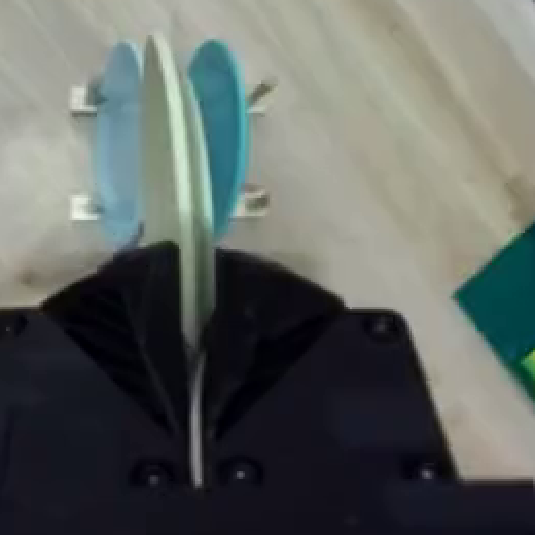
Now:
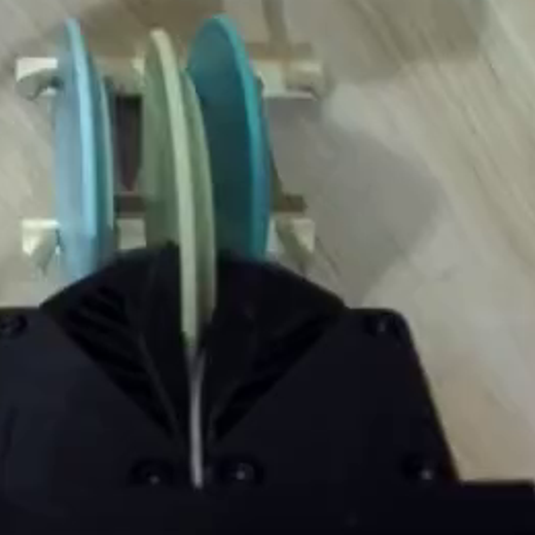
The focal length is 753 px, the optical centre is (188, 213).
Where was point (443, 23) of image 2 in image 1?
[338, 73]
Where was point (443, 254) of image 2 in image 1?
[355, 225]
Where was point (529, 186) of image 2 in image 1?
[405, 177]
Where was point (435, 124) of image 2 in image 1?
[340, 137]
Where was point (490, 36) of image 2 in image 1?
[368, 81]
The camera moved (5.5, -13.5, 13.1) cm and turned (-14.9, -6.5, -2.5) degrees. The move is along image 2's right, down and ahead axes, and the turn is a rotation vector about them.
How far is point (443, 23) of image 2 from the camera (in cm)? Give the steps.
Same point in image 1: (338, 73)
Lens distortion: small
Corrected for the turn = (338, 73) rotated by (14.9, 6.5, 2.5) degrees = (459, -144)
Parallax in y = -144 − 23 = -167 px
Pixels from centre = -144 − 213 = -357 px
Depth = (focal length × move down − pixels from centre × move ahead) ÷ parallax = (753 × (-13.5) − (-357) × 13.1) ÷ (-167) = (-10165.5 − (-4676.7)) ÷ (-167) = -5488.8 ÷ (-167) = 32.9 cm
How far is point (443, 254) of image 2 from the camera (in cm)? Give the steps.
Same point in image 1: (355, 225)
Lens distortion: small
Corrected for the turn = (355, 225) rotated by (14.9, 6.5, 2.5) degrees = (458, 32)
Parallax in y = 32 − 254 = -222 px
Pixels from centre = 32 − 213 = -181 px
Depth = (focal length × move down − pixels from centre × move ahead) ÷ parallax = (753 × (-13.5) − (-181) × 13.1) ÷ (-222) = (-10165.5 − (-2371.1)) ÷ (-222) = -7794.4 ÷ (-222) = 35.1 cm
